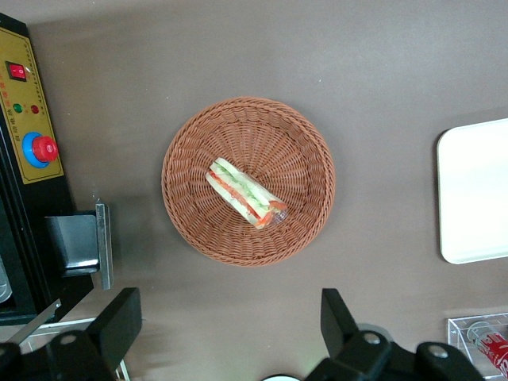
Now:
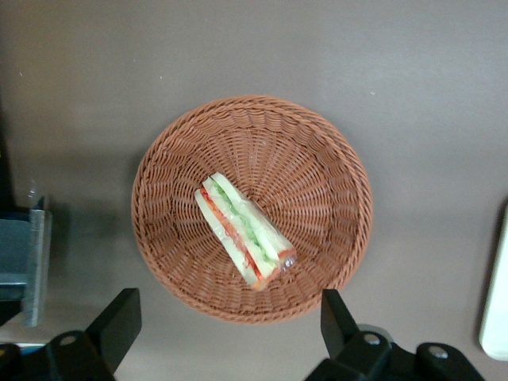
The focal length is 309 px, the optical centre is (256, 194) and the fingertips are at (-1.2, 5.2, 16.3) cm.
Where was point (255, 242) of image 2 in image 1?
[252, 197]
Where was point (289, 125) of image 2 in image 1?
[263, 114]
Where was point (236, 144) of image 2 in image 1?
[229, 135]
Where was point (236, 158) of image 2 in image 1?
[231, 145]
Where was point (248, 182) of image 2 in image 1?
[242, 161]
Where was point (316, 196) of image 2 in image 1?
[293, 162]
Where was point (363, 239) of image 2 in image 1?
[331, 186]
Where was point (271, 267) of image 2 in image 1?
[266, 211]
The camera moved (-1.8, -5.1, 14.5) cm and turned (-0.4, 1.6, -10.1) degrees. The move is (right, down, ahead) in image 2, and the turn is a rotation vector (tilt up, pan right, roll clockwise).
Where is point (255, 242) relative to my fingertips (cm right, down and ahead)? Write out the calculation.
Same point in image 1: (252, 197)
Lens distortion: small
Without the rotation = (252, 197) rotated by (0.4, -1.6, 10.1) degrees = (243, 193)
Parallax in y = 193 − 242 = -49 px
Pixels from centre = 193 − 194 = -1 px
Depth = (focal length × move down − pixels from centre × move ahead) / parallax = (309 × (-5.1) − (-1) × 14.5) / (-49) = (-1575.9 − (-14.5)) / (-49) = -1561.4 / (-49) = 31.9 cm
Right of the camera = (x − centre x) × depth / focal length = (255 − 256) × 31.9 / 309 = -0.1 cm
Down from the camera = (y − centre y) × depth / focal length = (242 − 194) × 31.9 / 309 = 5.0 cm
From the fingertips = (right, down, depth) − fingertips = (-0.1, 5.0, 31.9) − (-1.2, 5.2, 16.3) = (1.1, -0.2, 15.6) cm
Between the fingers? no
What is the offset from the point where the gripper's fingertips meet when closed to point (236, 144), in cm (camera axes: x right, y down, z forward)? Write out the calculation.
Same point in image 1: (229, 135)
Lens distortion: small
Without the rotation = (229, 135) rotated by (0.4, -1.6, 10.1) degrees = (231, 128)
Parallax in y = 128 − 144 = -16 px
Pixels from centre = 128 − 194 = -66 px
Depth = (focal length × move down − pixels from centre × move ahead) / parallax = (309 × (-5.1) − (-66) × 14.5) / (-16) = (-1575.9 − (-957)) / (-16) = -618.9 / (-16) = 38.7 cm
Right of the camera = (x − centre x) × depth / focal length = (236 − 256) × 38.7 / 309 = -2.5 cm
Down from the camera = (y − centre y) × depth / focal length = (144 − 194) × 38.7 / 309 = -6.3 cm
From the fingertips = (right, down, depth) − fingertips = (-2.5, -6.3, 38.7) − (-1.2, 5.2, 16.3) = (-1.3, -11.5, 22.4) cm
Between the fingers? no
